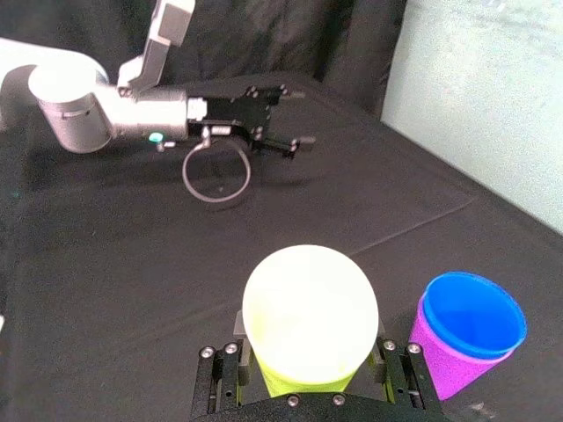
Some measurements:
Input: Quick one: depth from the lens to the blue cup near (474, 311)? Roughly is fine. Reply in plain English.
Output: The blue cup near (474, 311) sits 27 cm from the camera.
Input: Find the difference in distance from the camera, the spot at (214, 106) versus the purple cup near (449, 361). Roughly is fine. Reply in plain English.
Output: Seen from the camera, the spot at (214, 106) lies further off than the purple cup near (449, 361) by about 18 cm.
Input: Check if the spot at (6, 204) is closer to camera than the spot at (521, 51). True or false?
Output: True.
